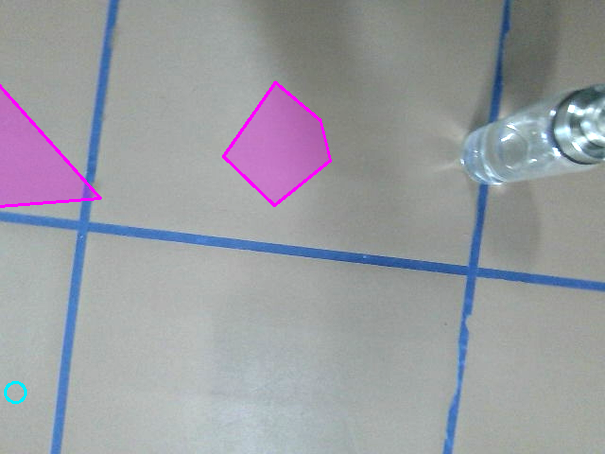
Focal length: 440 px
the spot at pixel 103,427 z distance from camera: 45cm
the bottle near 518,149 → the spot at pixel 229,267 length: 29cm
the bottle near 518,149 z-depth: 37cm
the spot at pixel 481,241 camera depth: 45cm
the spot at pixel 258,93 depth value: 45cm
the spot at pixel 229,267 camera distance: 45cm
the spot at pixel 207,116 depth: 45cm
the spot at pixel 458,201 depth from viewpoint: 45cm
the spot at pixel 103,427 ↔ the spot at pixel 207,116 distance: 34cm
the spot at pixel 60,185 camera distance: 45cm
